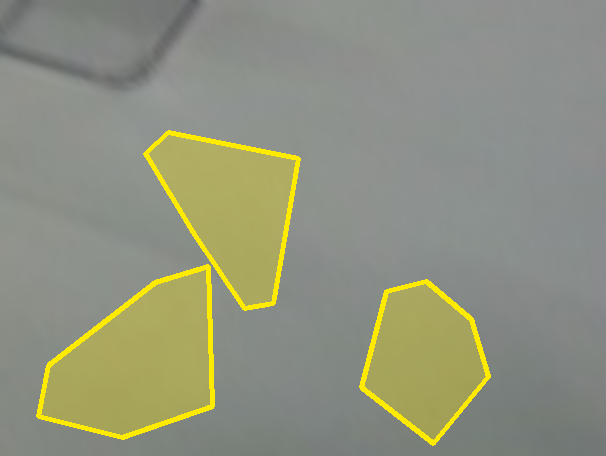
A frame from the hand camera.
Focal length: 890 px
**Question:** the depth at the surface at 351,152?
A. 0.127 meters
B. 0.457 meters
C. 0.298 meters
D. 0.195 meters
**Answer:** D.

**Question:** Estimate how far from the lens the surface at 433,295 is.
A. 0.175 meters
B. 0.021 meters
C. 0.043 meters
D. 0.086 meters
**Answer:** A.

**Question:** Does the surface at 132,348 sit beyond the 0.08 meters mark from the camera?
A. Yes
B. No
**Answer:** A.

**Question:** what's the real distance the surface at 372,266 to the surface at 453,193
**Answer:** 0.025 meters

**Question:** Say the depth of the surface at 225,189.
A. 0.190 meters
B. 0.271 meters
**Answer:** A.

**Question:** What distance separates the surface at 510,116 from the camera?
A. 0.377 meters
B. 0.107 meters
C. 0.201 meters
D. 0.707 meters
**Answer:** C.

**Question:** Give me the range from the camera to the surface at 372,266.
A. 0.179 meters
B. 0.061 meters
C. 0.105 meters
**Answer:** A.

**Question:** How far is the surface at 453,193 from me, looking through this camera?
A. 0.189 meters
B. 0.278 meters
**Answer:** A.

